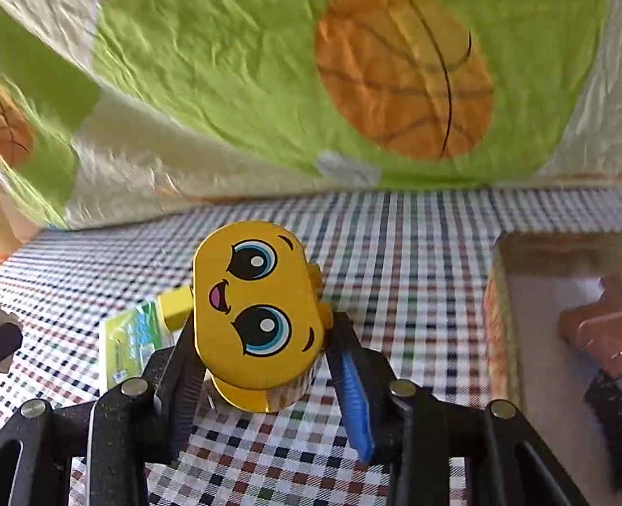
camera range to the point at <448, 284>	0.242 m
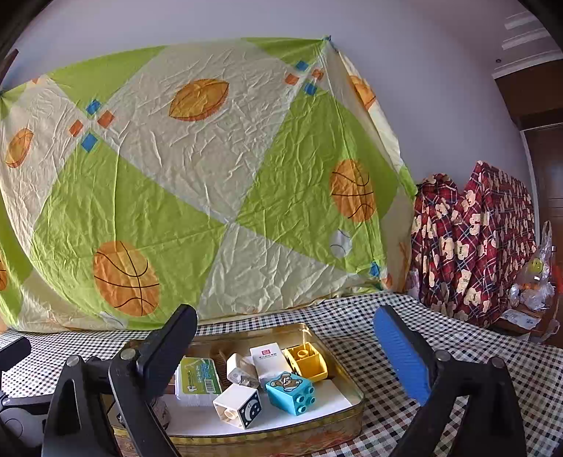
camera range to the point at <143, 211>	0.385 m
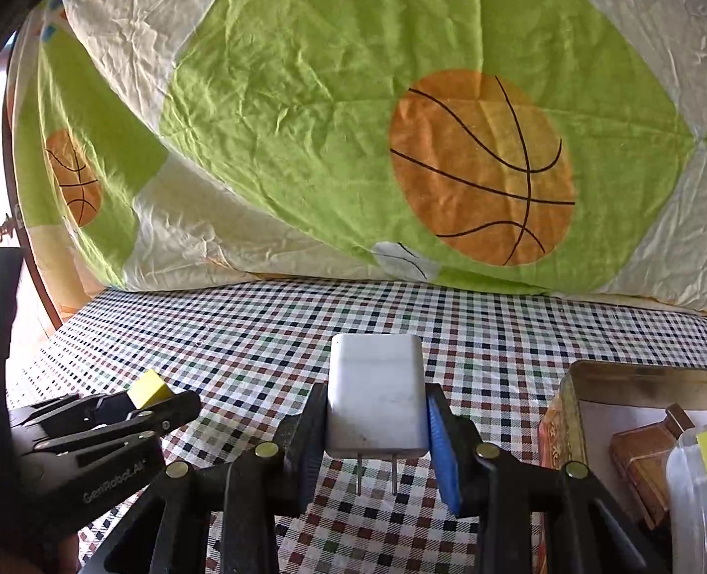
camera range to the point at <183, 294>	0.346 m
